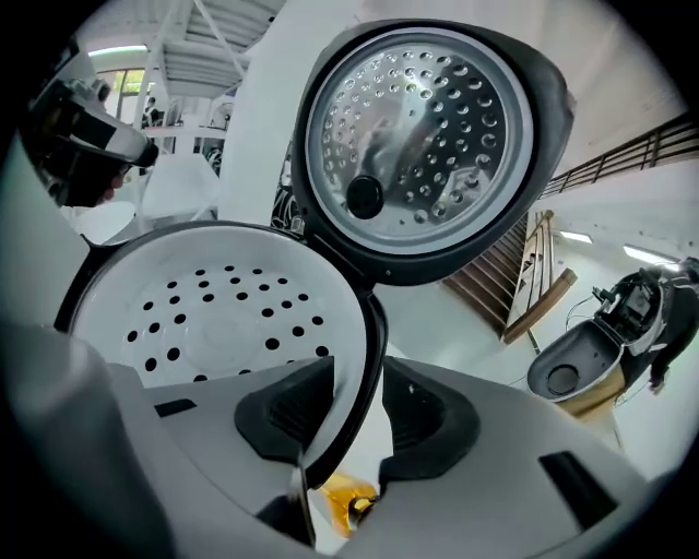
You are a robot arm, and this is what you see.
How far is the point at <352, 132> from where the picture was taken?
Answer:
14.1 cm
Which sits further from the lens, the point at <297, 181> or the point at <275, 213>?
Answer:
the point at <275, 213>
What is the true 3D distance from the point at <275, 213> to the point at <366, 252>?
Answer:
145.4 cm
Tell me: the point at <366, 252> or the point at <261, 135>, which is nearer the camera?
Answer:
the point at <366, 252>
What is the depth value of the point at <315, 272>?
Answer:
16.6 cm
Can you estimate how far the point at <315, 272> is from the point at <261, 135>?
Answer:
80.1 cm
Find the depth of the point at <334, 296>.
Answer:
15.2 cm
